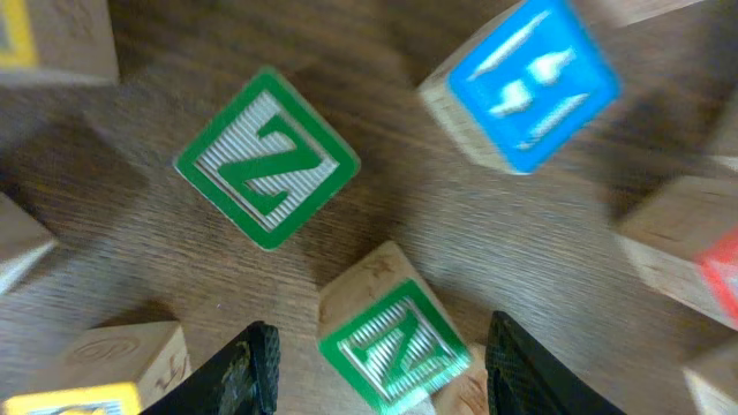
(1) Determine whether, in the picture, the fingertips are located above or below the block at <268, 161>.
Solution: Below.
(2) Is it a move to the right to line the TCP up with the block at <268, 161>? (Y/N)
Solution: N
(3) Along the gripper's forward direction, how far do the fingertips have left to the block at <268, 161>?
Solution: Approx. 0.008 m.
